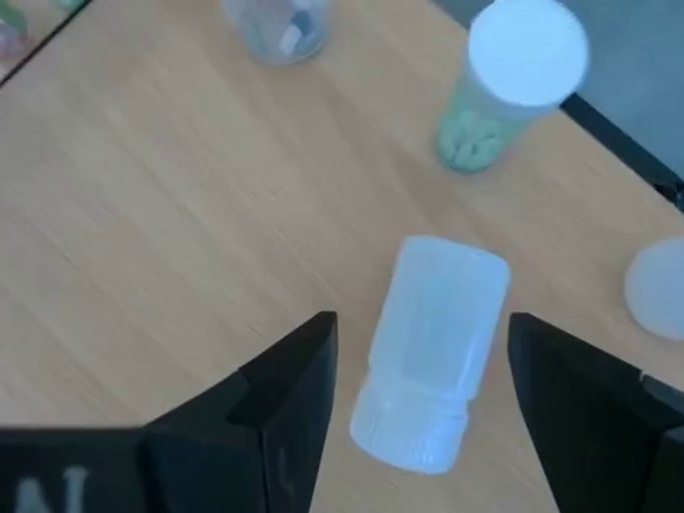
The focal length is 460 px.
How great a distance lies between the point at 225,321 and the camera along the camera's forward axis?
0.156 metres

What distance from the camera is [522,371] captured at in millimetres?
95

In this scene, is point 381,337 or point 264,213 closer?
point 381,337

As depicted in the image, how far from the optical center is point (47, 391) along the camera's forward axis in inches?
6.17

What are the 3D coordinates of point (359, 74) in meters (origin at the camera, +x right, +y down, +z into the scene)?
(0.007, -0.063, 0.161)

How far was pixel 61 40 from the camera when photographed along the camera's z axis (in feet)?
0.552

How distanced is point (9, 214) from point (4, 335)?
4.0cm

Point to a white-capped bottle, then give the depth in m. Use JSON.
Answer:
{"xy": [426, 362], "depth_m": 0.123}

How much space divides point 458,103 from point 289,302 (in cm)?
8.2

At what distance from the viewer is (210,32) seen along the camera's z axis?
0.165 metres

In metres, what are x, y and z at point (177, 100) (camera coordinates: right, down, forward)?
(-0.056, -0.054, 0.164)

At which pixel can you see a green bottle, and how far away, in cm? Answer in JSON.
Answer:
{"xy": [503, 79], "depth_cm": 9.7}

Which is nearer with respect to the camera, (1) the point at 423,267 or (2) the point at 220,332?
(1) the point at 423,267

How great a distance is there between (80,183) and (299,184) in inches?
2.93

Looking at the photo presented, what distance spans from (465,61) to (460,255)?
5.0 centimetres

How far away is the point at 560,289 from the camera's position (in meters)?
0.151

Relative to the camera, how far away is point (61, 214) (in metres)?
0.162

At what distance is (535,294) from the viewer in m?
0.151
